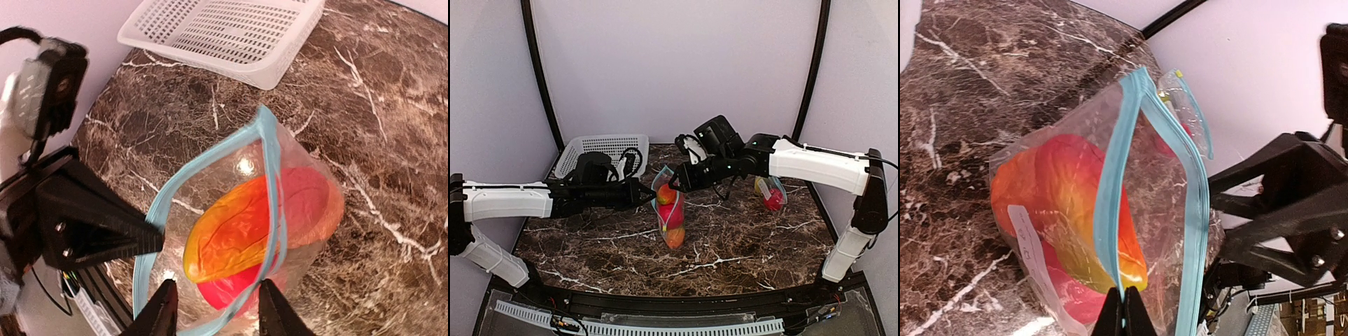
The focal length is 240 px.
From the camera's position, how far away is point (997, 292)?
7.78 inches

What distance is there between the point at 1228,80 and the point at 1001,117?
636mm

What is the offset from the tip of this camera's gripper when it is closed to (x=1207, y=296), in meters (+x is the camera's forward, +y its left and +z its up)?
(0.371, -0.199, -0.231)

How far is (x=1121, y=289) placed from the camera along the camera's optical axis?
85 mm

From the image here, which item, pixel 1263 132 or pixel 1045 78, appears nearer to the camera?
pixel 1045 78

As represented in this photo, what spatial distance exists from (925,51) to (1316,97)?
32.70 inches

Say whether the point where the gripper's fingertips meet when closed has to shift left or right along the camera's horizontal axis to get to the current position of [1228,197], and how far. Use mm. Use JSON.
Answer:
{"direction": "right", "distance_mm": 68}

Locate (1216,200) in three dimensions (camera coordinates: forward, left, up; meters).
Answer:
(0.138, -0.060, -0.019)

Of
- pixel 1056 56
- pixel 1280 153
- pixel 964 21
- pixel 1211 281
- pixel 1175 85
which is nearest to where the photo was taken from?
pixel 1280 153

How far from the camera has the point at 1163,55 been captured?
752 millimetres

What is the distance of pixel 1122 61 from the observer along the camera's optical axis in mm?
530

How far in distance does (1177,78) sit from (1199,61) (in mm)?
327

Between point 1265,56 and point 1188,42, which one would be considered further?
point 1188,42

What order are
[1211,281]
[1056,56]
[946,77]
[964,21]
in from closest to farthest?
[946,77], [964,21], [1056,56], [1211,281]

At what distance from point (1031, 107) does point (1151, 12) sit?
58.8cm

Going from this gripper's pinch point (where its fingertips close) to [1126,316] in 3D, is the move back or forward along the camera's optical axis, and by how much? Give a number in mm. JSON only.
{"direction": "back", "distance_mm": 18}

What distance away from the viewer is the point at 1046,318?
0.732 ft

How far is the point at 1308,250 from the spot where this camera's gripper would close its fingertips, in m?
0.109

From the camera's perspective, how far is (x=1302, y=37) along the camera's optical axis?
0.465 metres

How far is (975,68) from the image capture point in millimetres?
252

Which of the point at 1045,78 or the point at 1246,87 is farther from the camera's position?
the point at 1246,87

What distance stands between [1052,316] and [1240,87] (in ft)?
2.335

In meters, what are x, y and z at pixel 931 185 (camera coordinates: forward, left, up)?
(0.184, 0.181, -0.016)

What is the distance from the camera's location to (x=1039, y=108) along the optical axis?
1.026 ft

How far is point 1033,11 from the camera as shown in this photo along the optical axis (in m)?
0.361

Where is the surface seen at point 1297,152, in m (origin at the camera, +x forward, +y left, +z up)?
(0.123, -0.115, 0.011)

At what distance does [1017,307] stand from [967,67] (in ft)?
0.945
